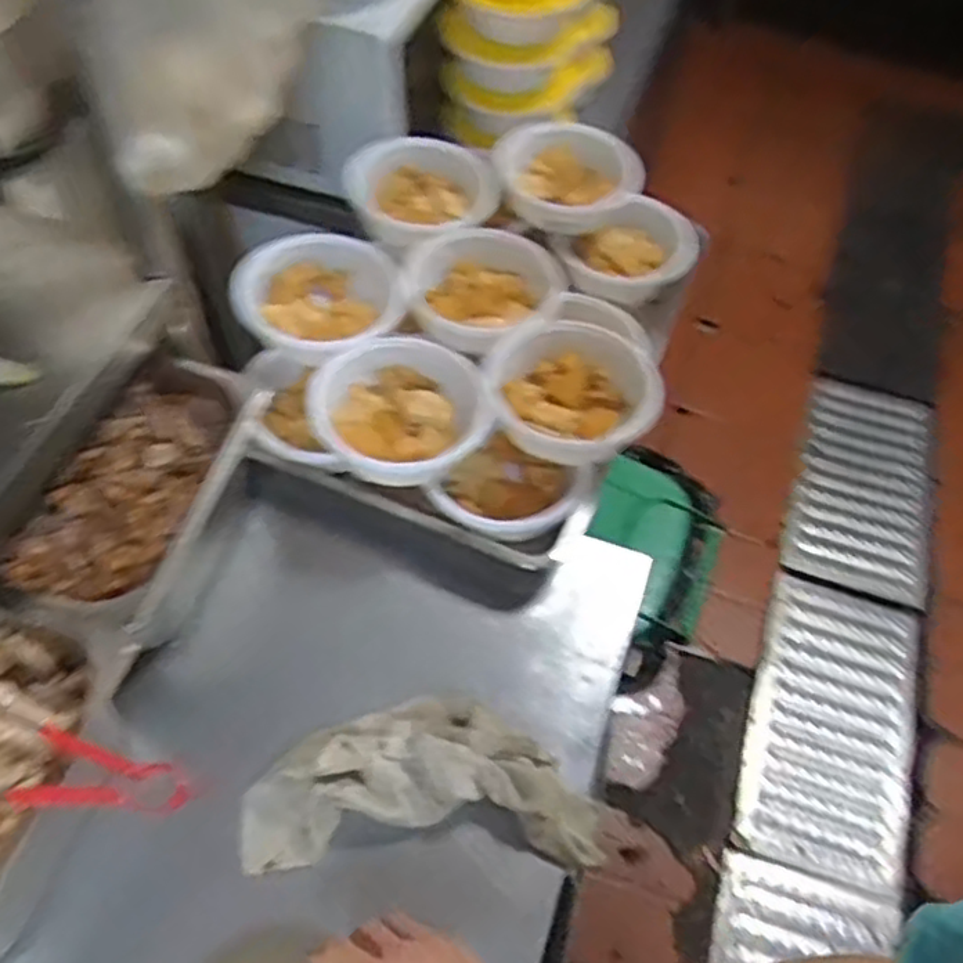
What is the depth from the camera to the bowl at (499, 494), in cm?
87.4
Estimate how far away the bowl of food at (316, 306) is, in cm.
92.7
